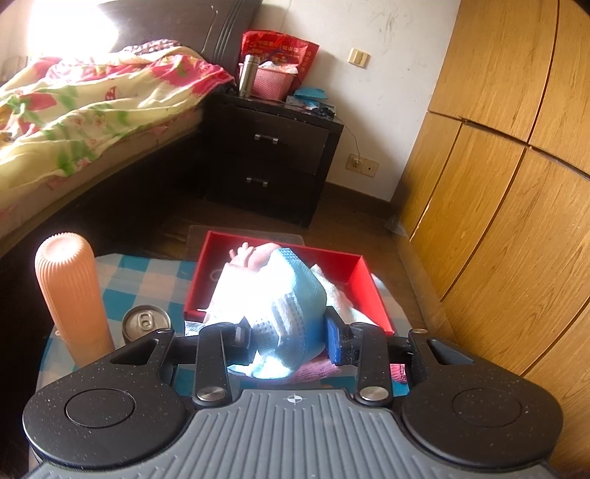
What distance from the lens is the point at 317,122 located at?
0.962m

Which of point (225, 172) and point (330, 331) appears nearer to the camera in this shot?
point (330, 331)

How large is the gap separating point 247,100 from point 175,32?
0.668 metres

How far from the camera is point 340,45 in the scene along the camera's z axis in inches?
42.72

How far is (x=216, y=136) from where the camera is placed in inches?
39.90

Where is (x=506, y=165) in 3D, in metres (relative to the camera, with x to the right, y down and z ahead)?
(0.622, -0.244, 0.599)

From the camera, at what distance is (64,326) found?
16.6cm

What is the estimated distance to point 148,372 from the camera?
64 mm

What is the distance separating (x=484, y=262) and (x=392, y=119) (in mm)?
943

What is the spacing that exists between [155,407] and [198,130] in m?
1.103

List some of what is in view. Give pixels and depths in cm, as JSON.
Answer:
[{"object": "folded blue face mask", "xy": [291, 313], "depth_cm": 11.5}, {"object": "red box", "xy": [363, 275], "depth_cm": 47.7}]

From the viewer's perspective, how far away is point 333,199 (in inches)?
59.33

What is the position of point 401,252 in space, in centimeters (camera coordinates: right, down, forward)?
(50.6, 2.0, 123.3)

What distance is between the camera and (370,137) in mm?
1334

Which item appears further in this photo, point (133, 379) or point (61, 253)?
point (61, 253)

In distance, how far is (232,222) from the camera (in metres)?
1.100

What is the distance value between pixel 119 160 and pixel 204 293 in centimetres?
43.7

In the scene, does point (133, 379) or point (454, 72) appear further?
point (454, 72)
